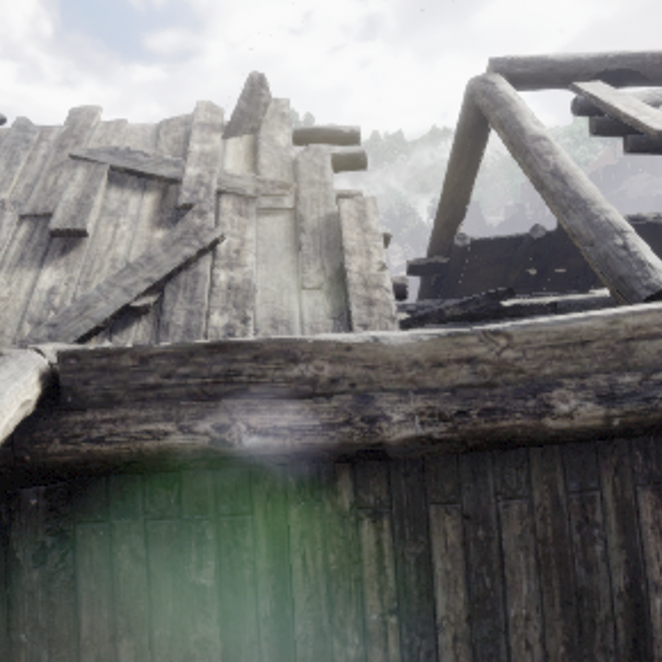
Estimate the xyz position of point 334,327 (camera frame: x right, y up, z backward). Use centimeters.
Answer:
(1, 2, -607)

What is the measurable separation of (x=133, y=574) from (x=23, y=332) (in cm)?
237

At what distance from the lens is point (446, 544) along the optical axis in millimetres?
4975

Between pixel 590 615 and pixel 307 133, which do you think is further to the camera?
pixel 307 133

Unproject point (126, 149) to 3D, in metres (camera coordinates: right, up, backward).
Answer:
(-2.29, 2.01, -8.06)

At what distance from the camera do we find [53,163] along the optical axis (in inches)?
314

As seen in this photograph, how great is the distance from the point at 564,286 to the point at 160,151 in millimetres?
8598

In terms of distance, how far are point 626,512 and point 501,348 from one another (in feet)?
4.64

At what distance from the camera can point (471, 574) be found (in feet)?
16.3

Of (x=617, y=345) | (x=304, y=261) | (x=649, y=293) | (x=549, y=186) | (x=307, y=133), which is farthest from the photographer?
(x=307, y=133)

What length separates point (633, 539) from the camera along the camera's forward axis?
5.04 m

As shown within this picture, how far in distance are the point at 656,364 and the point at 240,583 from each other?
125 inches

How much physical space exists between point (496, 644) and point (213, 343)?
2798mm

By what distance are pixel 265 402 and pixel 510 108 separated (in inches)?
215

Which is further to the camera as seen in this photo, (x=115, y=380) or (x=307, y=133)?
(x=307, y=133)

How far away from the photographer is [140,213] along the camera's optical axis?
23.9 ft

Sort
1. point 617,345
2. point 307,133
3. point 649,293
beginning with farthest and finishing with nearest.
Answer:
1. point 307,133
2. point 649,293
3. point 617,345

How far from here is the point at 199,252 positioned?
658 cm

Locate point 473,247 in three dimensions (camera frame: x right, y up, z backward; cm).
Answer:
(234, 138, -1237)

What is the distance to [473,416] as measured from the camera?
16.1ft

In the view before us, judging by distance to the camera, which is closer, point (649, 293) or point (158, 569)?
point (158, 569)

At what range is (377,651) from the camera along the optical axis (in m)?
4.91

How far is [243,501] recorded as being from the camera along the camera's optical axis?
16.0ft
